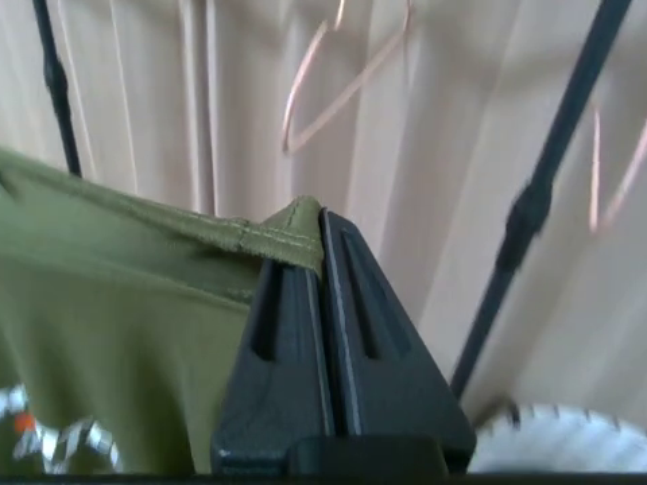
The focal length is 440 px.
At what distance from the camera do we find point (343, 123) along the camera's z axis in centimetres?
72.3

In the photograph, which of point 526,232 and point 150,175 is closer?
point 526,232

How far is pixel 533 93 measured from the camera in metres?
0.616

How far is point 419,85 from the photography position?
65.6 centimetres

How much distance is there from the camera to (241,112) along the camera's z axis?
2.525ft

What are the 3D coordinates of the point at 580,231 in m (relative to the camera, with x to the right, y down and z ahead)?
(0.388, -0.017, 0.703)

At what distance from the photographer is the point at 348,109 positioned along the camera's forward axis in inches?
27.92

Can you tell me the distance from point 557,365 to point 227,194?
0.654m

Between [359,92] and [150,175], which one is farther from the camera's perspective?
[150,175]

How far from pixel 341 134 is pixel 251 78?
17.9 cm

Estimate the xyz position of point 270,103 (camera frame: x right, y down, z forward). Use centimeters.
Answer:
(-9.2, -23.8, 74.6)

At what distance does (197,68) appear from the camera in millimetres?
744

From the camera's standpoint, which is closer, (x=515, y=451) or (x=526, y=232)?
(x=526, y=232)

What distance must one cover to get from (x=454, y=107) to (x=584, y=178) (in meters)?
0.208

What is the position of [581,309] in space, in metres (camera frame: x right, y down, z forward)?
(0.432, 0.113, 0.777)

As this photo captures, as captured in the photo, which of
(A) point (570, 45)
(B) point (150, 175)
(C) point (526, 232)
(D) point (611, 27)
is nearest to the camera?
(D) point (611, 27)

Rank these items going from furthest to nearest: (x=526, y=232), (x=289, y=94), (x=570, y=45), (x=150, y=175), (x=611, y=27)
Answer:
(x=150, y=175), (x=289, y=94), (x=570, y=45), (x=526, y=232), (x=611, y=27)

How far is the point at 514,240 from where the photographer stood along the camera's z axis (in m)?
0.442

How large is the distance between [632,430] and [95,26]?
3.552ft

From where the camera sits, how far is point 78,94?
2.849 ft

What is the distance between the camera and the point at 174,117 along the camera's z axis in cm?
82.4

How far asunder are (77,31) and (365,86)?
1.816ft

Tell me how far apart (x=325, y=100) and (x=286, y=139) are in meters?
0.096
